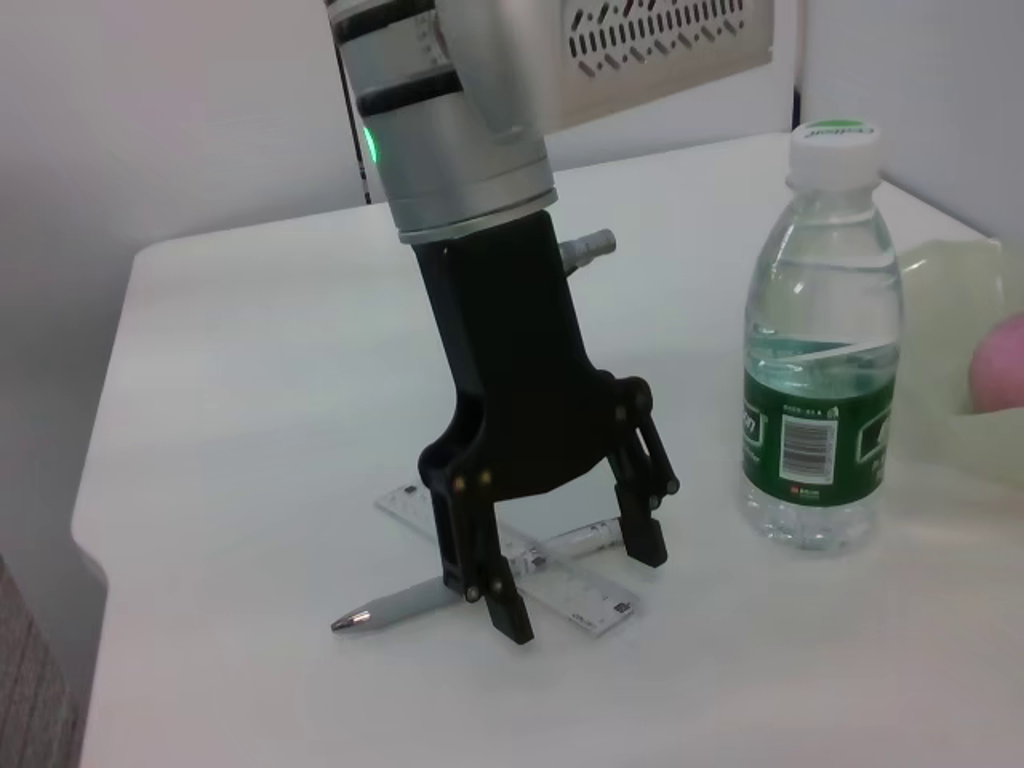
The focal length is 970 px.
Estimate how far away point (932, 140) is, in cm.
73.1
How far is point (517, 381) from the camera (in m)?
0.319
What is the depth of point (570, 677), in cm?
37.2
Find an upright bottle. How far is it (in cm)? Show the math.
Position in the image: (812, 343)
Opposite edges: (813, 549), (833, 122)
Size in pixels = √((833 − 813)² + (549 − 122)²) = 427 px
True size ≈ 17.7 cm
Depth = focal length × true size ÷ size in pixels = 970 × 17.7 ÷ 427 = 40.2 cm
